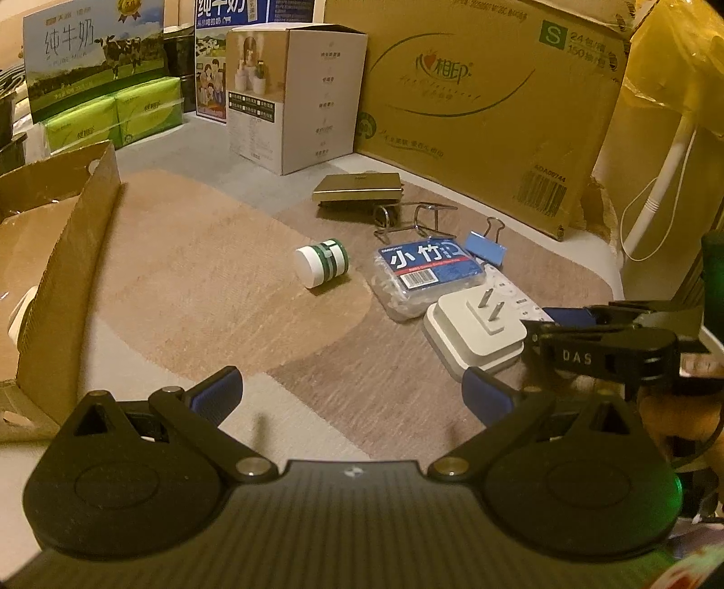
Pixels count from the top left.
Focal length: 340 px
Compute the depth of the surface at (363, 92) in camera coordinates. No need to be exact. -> Somewhere near 0.41m.
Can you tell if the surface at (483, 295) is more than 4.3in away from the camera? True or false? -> True
